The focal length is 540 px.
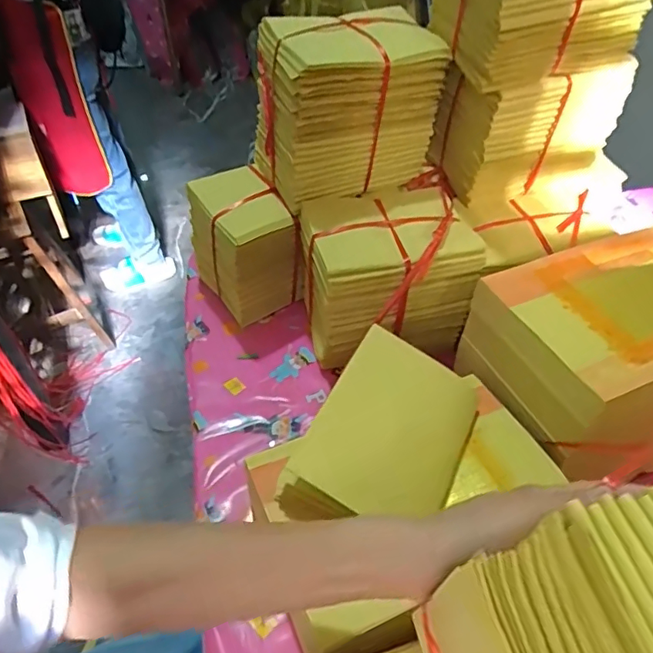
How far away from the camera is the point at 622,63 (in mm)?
549

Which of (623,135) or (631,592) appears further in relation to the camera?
(623,135)

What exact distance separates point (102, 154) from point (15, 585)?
1.43 m

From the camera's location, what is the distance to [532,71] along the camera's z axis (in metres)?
0.51

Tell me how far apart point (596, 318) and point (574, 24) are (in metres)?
0.26

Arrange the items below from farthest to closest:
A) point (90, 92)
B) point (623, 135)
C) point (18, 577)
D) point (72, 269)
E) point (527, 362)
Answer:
point (72, 269) → point (90, 92) → point (623, 135) → point (527, 362) → point (18, 577)

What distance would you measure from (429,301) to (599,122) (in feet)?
0.89

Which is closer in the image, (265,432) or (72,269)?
(265,432)

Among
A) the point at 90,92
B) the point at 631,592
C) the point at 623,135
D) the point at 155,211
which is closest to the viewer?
the point at 631,592

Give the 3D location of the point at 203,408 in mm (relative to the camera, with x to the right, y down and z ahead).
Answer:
(-137, 91, 595)

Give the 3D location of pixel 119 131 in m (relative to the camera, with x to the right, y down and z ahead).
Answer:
(-0.604, -0.568, 1.565)

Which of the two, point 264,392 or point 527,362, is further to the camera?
point 264,392

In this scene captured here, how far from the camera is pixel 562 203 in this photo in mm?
652

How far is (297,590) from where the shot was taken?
0.30m

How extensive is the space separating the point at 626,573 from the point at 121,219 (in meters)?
1.67

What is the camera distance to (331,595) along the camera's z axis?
0.988 feet

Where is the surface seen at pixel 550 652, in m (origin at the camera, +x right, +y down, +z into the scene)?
(0.094, 0.136, 0.226)

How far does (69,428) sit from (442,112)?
48.79 inches

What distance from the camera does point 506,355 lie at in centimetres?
49.1

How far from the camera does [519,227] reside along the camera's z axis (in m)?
0.59

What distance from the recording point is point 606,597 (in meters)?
0.24

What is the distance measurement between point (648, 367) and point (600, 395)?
0.175 ft

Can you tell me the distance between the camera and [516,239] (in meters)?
0.58
